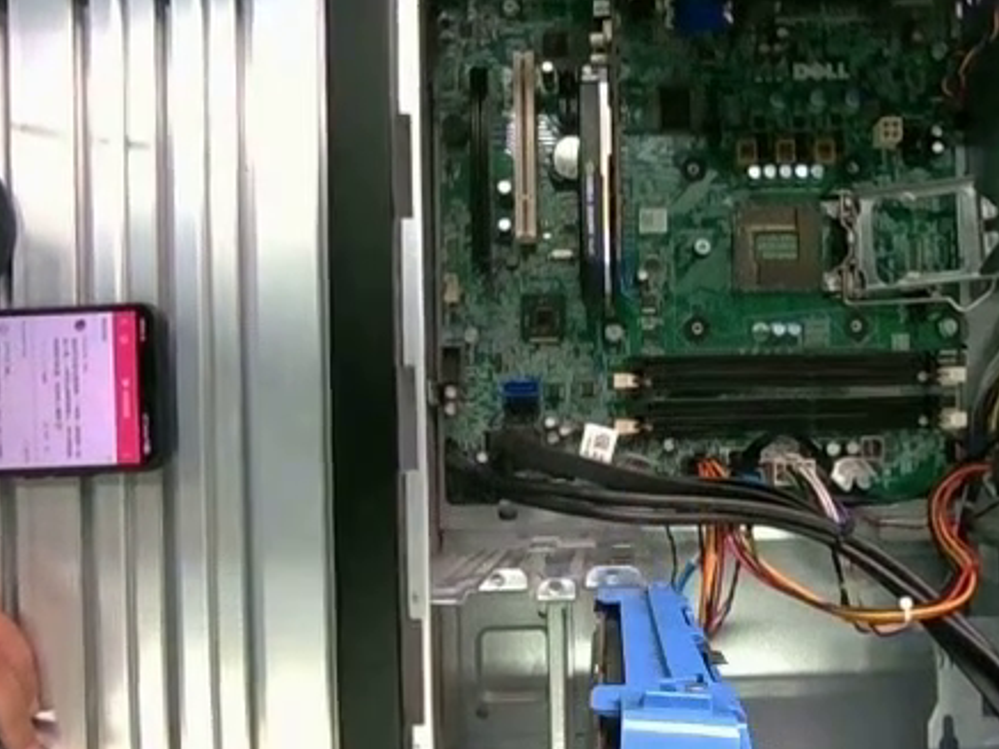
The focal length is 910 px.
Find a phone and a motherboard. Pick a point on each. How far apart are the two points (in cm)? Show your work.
Phone: pixel (58, 390), depth ≈ 42.4 cm
Motherboard: pixel (711, 221), depth ≈ 42.4 cm
Gap across the image ≈ 31.8 cm
Depth gap = 42.4 - 42.4 = 0.0 cm
Total distance = sqrt(gap across the image^2 + depth gap^2) = sqrt(31.8^2 + 0.0^2) = 31.8 cm
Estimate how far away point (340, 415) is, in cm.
26.5
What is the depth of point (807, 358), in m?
0.419
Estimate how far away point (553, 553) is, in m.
0.387
